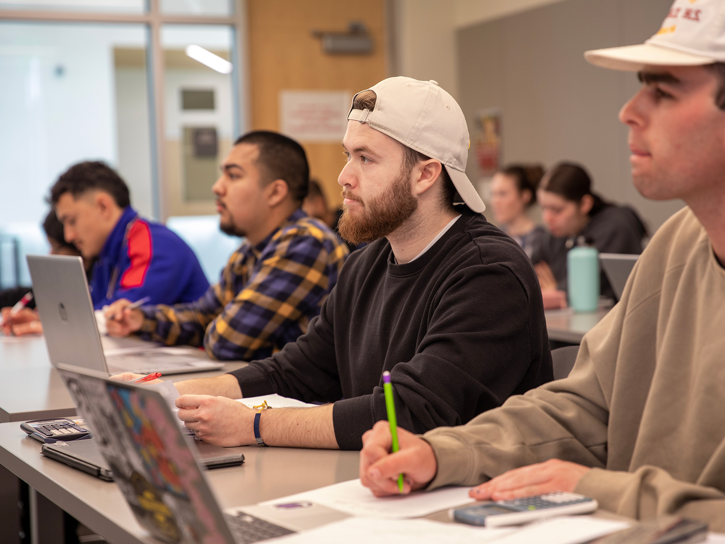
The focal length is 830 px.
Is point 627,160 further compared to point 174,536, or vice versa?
point 627,160

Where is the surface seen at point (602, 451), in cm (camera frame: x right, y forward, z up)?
(34, 117, -26)

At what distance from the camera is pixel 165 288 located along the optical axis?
304 cm

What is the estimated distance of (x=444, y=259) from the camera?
5.15ft

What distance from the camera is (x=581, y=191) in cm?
388

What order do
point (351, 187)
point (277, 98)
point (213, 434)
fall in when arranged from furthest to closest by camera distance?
point (277, 98), point (351, 187), point (213, 434)

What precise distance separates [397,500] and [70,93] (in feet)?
16.9

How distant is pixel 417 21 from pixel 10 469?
17.2ft

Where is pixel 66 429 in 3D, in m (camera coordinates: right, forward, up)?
(-0.50, 1.40, -0.27)

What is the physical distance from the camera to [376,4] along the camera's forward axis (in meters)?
6.17

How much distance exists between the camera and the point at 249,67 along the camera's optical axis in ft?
19.3

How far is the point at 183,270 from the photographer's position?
10.2 feet

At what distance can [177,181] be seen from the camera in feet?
19.1

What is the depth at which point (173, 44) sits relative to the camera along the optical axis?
5754 millimetres

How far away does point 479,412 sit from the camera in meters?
1.40

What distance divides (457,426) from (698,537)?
0.53 metres

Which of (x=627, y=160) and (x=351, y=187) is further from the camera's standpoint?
(x=627, y=160)

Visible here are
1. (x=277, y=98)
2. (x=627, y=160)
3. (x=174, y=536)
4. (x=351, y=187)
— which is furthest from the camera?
(x=277, y=98)

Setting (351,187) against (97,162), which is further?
(97,162)

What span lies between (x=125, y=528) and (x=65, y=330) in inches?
50.0

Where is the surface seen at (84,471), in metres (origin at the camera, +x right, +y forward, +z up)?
(-0.40, 1.21, -0.29)

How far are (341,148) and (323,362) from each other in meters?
4.27

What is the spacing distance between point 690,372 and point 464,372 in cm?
39
